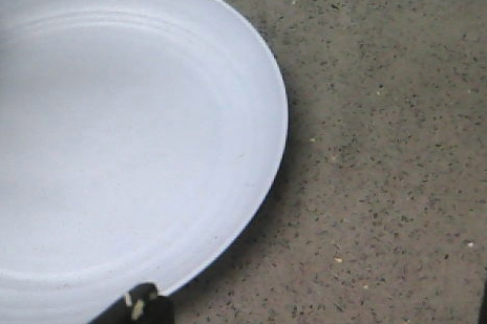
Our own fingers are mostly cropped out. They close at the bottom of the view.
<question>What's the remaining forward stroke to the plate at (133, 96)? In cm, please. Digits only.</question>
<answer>19.9</answer>
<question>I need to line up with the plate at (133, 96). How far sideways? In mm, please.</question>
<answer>109 left</answer>
